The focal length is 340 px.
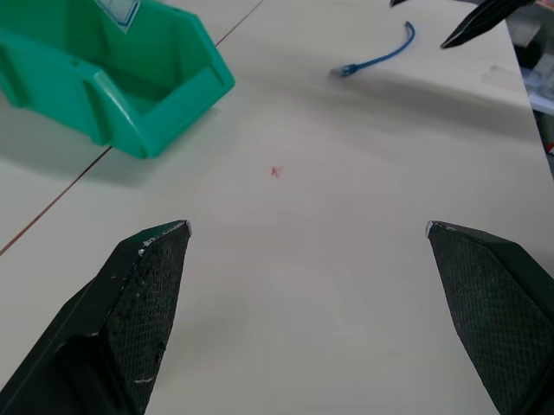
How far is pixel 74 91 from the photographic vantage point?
228 mm

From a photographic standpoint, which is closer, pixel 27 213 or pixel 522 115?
pixel 27 213

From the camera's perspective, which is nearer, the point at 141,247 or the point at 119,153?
the point at 141,247

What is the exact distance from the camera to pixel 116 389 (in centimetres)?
6.0

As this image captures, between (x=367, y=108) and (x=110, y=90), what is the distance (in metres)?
0.25

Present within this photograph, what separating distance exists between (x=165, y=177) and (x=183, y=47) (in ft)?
0.39

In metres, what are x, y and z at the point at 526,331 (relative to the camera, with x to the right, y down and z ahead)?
(0.046, 0.023, 0.062)

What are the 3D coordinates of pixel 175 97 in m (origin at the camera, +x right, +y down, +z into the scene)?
(-0.077, -0.084, 0.257)

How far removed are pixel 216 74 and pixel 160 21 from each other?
0.06 metres

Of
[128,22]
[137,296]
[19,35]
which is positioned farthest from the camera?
[128,22]

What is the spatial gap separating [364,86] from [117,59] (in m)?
0.26

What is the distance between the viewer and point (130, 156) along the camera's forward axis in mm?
272

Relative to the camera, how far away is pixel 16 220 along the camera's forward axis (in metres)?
0.22

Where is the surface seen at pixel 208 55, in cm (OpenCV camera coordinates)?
(-5.8, -12.9, 28.5)

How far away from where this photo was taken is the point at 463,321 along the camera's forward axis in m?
0.08

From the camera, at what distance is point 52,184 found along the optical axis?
9.65 inches

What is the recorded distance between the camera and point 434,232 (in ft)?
0.32

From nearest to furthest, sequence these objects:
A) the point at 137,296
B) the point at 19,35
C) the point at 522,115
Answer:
the point at 137,296 < the point at 19,35 < the point at 522,115

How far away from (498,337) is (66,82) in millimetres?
268

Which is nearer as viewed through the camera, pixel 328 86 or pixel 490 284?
pixel 490 284

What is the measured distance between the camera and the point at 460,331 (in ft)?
0.28

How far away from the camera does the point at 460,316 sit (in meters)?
0.08

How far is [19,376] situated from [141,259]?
0.087 feet
